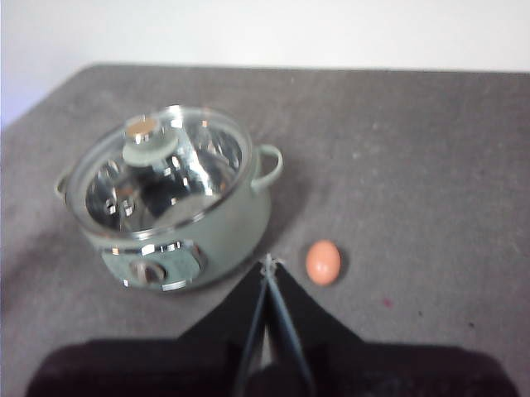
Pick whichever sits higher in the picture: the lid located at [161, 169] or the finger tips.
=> the lid located at [161, 169]
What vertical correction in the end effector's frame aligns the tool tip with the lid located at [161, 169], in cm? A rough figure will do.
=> 9 down
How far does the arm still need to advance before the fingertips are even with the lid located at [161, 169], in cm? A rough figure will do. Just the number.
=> 41
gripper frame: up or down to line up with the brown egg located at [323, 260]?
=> down
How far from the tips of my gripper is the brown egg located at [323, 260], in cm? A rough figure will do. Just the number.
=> 33
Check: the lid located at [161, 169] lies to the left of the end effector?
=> yes
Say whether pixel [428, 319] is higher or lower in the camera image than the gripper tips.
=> lower
